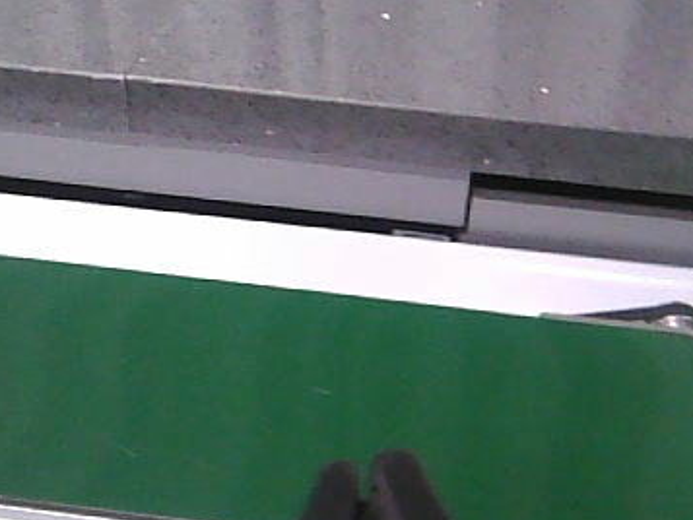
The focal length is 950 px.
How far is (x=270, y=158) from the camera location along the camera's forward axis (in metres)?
0.625

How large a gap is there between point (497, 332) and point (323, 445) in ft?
0.356

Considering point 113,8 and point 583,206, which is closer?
point 583,206

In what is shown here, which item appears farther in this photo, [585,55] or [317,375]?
[585,55]

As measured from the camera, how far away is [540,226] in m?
0.629

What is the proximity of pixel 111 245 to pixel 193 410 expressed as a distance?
0.794ft

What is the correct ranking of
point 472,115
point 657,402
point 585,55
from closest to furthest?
point 657,402 < point 472,115 < point 585,55

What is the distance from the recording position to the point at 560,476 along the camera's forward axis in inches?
14.48

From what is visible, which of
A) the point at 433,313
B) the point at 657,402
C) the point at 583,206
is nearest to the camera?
the point at 657,402

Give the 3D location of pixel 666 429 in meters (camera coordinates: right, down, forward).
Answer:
(0.133, 0.070, 0.391)

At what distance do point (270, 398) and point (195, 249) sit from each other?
0.751ft

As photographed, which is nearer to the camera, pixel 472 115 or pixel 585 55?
pixel 472 115

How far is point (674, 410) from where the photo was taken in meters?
0.401

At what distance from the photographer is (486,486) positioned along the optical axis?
0.363 meters

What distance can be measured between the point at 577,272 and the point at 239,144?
234mm

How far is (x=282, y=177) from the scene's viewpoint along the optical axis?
0.633 m

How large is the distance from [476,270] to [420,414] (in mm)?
228

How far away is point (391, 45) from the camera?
669mm

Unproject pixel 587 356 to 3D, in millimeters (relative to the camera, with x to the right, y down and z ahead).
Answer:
(109, 44, 428)

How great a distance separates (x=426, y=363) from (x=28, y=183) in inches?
14.36

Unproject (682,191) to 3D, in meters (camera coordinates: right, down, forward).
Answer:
(0.208, -0.043, 0.585)

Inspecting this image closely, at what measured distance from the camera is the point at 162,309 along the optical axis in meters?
0.448

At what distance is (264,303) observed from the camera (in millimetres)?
454
